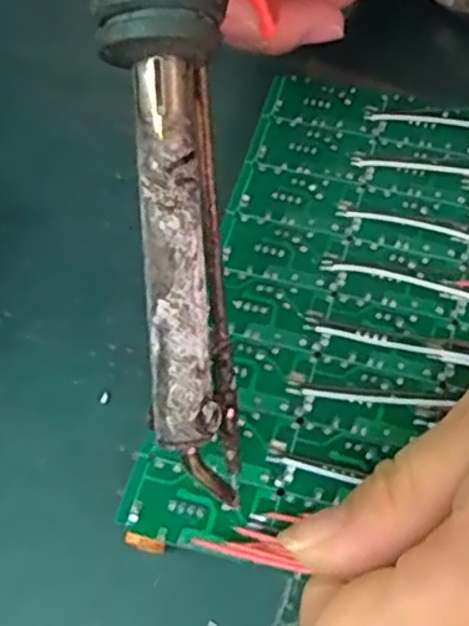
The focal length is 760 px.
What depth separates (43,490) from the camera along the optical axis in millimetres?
218

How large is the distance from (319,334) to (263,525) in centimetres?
5.3

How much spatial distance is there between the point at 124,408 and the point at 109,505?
0.089 feet

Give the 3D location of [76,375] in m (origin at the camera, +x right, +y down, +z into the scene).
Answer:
(-0.046, 0.018, 0.230)

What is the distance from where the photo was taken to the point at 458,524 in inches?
5.79

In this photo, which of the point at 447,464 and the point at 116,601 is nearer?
the point at 447,464

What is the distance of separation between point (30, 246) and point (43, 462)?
71 mm

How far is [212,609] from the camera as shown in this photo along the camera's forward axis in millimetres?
200

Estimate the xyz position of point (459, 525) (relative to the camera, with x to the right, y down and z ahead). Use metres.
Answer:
(0.044, 0.041, 0.147)

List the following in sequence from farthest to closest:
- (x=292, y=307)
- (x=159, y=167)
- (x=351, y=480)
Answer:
(x=292, y=307), (x=351, y=480), (x=159, y=167)

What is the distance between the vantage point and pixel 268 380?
0.686ft

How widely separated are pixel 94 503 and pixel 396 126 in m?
0.146

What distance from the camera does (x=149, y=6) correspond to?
0.150m

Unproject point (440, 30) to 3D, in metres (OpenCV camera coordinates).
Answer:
(0.078, -0.106, 0.270)

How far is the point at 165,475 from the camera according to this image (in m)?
0.202

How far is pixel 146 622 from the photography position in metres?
0.201

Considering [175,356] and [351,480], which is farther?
[351,480]

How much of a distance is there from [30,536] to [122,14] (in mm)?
139

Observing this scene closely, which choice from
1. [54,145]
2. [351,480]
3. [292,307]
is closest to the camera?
[351,480]

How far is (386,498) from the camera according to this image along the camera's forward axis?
0.166 m

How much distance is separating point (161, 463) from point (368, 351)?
0.207 ft

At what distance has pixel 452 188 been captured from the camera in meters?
0.228

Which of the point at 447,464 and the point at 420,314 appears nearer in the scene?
the point at 447,464
